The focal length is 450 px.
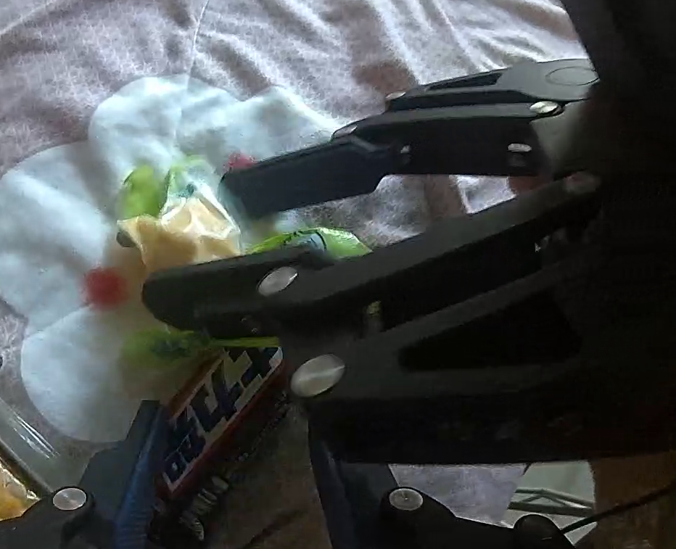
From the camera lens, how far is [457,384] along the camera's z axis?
2.18 inches

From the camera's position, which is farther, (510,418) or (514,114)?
(514,114)

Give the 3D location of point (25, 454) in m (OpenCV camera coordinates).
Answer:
(-0.073, 0.044, 0.082)

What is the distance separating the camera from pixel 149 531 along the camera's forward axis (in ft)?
0.340

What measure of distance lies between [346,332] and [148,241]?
6.9cm

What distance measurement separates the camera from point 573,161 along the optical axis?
0.272 ft

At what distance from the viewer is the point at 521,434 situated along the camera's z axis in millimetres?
56

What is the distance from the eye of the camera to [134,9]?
153 millimetres

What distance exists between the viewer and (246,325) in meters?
0.095

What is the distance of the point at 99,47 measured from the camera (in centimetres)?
14.2

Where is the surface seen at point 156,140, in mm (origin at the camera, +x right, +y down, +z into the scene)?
(-62, -48, 143)

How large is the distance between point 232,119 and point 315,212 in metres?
0.049

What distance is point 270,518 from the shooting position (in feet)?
0.396

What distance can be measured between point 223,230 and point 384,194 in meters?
0.068

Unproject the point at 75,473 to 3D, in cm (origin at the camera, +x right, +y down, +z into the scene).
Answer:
(-7.4, 5.8, 10.4)

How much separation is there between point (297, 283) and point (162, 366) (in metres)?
0.067

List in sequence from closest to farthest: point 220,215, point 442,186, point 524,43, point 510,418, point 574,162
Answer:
point 510,418 → point 574,162 → point 220,215 → point 442,186 → point 524,43

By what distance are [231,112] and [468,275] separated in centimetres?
12.1

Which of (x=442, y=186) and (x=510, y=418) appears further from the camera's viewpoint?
(x=442, y=186)

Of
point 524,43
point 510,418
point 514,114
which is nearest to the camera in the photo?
point 510,418

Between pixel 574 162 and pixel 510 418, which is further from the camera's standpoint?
pixel 574 162

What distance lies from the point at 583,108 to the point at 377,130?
0.201 ft

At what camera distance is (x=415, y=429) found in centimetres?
5.9
